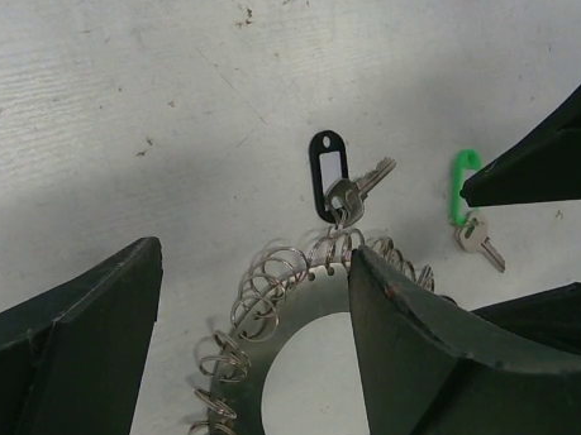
The camera sees point 4,354 at a depth of 65 millimeters.
Depth comparison of point 0,202 and point 290,388: the farther is point 290,388.
The scene depth at point 490,347 is 77 millimeters.
Weighing point 286,148 against point 71,297 for camera distance, the nearer is point 71,297.
Point 453,55 is at a depth of 300 millimeters.
The distance separating point 490,347 and point 0,202 is roughly 184 millimeters.
